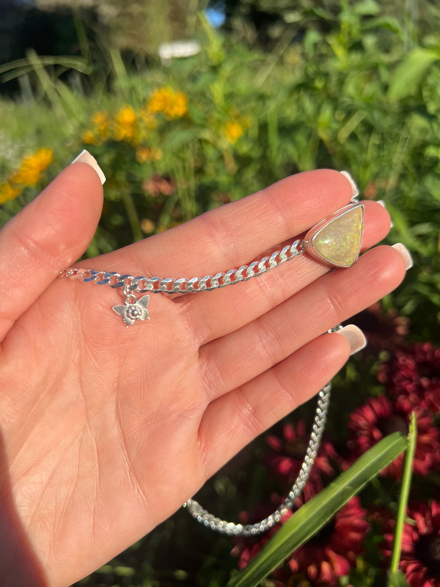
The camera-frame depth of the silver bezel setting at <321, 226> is seventeen centimetres.
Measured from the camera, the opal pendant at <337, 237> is seventeen centimetres away.
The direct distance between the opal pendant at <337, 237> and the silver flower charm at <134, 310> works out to seven centimetres.
